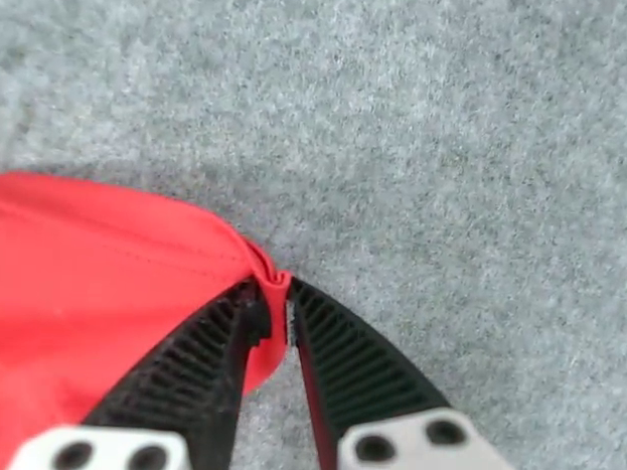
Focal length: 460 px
[INFO] d(pixel (166, 431), the red shirt at (100, 272)) (centimeters): 7.1
[INFO] the red shirt at (100, 272) distance to camera (centimeters): 13.5
[INFO] pixel (166, 183) distance to camera (centimeters): 14.0
[INFO] pixel (450, 246) depth (centimeters): 16.3
[INFO] pixel (332, 262) behind pixel (166, 431) (depth) (centimeters): 7.7
[INFO] pixel (64, 460) observed depth (centimeters): 7.2
[INFO] depth to pixel (171, 285) (centimeters): 13.9
